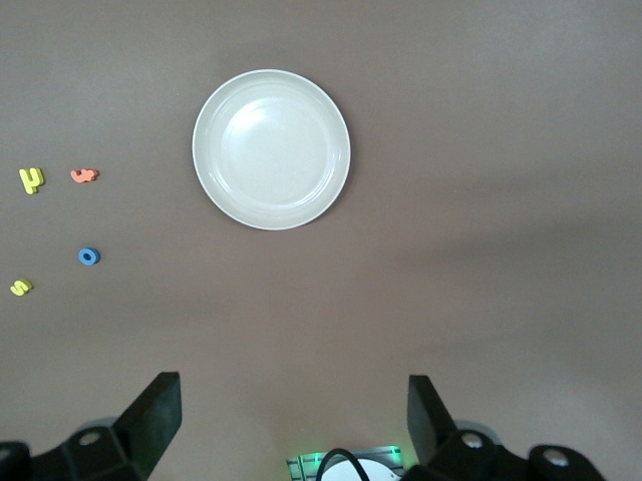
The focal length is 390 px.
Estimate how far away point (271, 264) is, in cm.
55.8
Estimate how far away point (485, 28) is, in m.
0.462
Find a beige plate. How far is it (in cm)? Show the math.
Location: (272, 149)
Edge pixels: (249, 72), (293, 227)
Size in pixels = sqrt((293 - 249)^2 + (227 - 72)^2) = 161 px
True size ≈ 20.0 cm
Depth = focal length * true size / size in pixels = 390 * 20.0 / 161 = 48.4 cm
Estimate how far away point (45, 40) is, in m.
0.473
